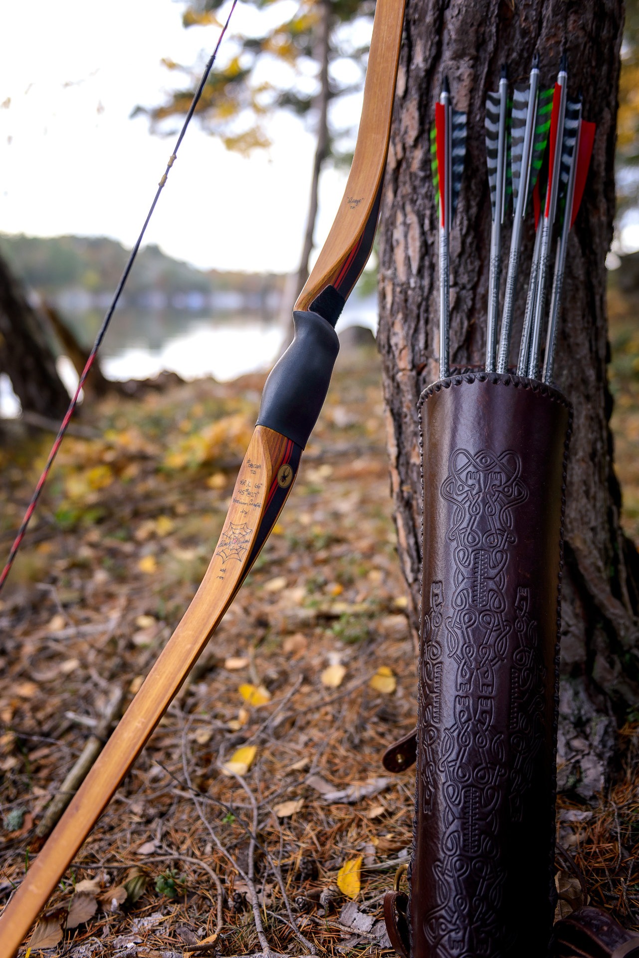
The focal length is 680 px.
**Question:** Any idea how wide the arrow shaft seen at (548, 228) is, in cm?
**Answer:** 0.8 centimeters.

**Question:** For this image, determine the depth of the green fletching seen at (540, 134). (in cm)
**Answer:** 57.9 centimeters.

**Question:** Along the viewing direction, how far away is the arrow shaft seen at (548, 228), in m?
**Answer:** 0.579 meters.

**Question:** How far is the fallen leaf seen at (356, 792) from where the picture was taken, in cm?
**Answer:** 66.5 centimeters.

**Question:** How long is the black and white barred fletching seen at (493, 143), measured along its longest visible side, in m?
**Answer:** 0.109 meters.

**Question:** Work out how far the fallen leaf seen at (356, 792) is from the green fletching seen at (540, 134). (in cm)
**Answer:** 62.4 centimeters.

